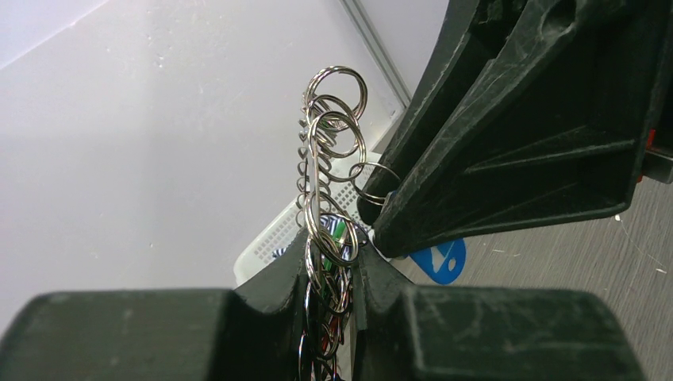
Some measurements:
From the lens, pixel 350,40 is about 865 mm away.
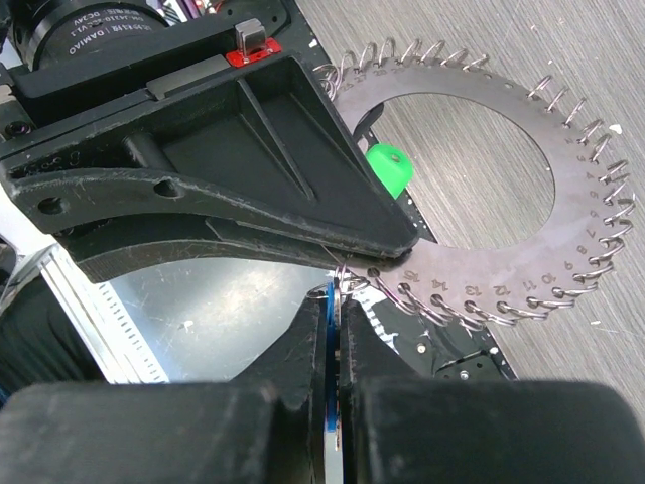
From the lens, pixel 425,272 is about 149 mm away.
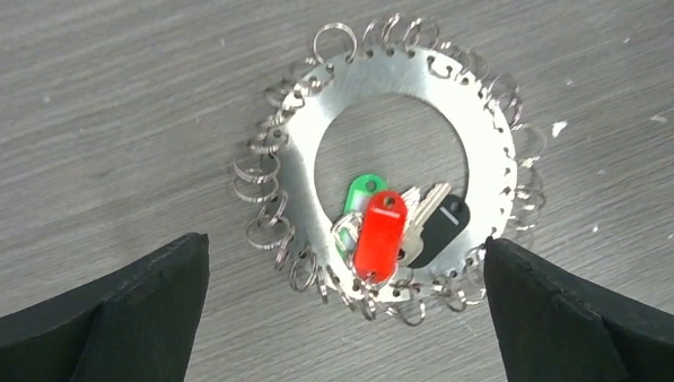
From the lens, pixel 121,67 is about 252 mm away.
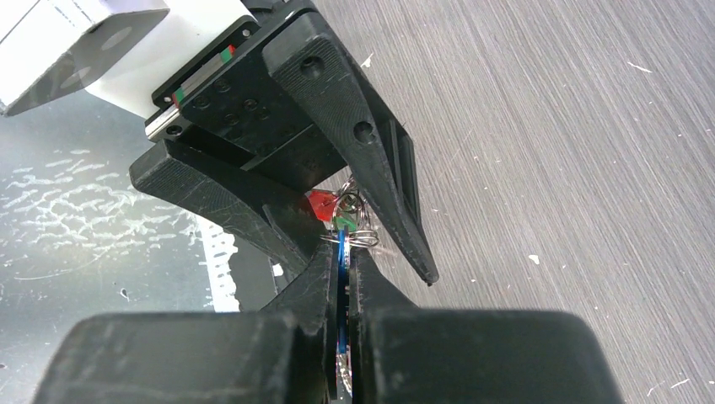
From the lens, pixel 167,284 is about 383 mm away.
